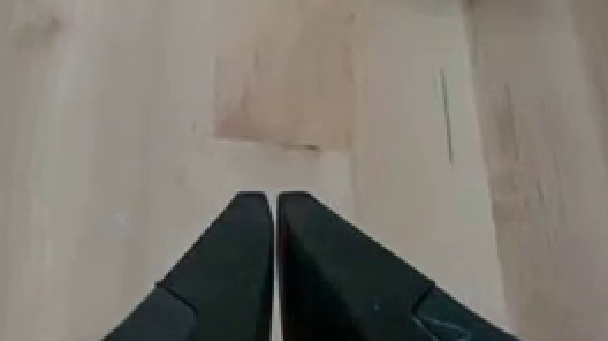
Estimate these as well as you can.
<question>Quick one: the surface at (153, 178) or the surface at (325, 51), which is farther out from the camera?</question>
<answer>surface at (325, 51)</answer>
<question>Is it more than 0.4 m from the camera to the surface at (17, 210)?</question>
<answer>no</answer>
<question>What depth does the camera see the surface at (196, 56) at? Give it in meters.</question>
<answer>0.237</answer>
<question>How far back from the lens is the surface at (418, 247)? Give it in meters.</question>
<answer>0.234</answer>
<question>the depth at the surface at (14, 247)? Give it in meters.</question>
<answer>0.200</answer>
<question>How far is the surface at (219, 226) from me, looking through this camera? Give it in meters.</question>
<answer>0.092</answer>
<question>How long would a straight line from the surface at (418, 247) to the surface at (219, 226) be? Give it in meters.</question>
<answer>0.150</answer>
